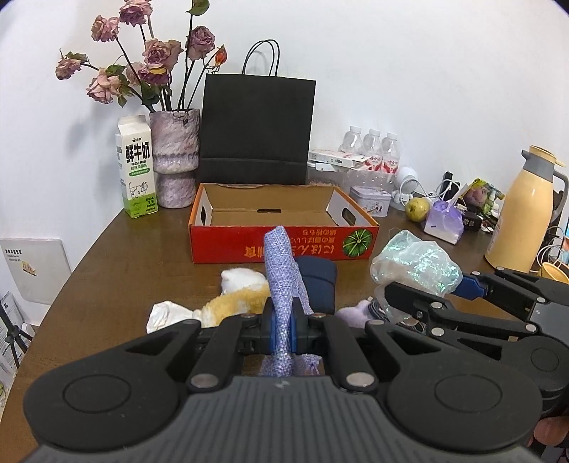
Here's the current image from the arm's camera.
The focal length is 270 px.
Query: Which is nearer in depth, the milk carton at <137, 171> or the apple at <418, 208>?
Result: the milk carton
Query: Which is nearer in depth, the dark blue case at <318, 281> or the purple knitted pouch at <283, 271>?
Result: the purple knitted pouch
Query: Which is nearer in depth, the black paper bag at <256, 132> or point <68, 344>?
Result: point <68, 344>
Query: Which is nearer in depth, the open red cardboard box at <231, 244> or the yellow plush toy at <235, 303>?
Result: the yellow plush toy
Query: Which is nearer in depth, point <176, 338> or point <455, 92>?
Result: point <176, 338>
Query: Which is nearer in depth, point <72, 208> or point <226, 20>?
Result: point <226, 20>
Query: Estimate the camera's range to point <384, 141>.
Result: 717 millimeters
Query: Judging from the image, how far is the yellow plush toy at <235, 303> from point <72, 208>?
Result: 774 millimeters
